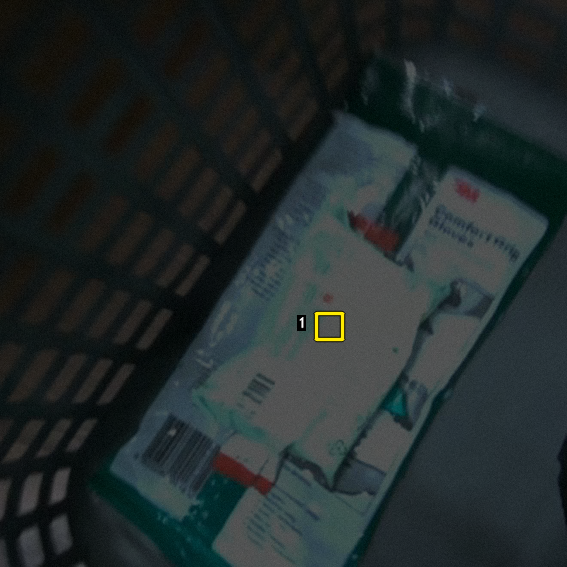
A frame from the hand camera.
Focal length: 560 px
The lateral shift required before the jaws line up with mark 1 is 2.6 centimetres to the right.
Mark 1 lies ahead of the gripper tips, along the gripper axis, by 15.5 centimetres.
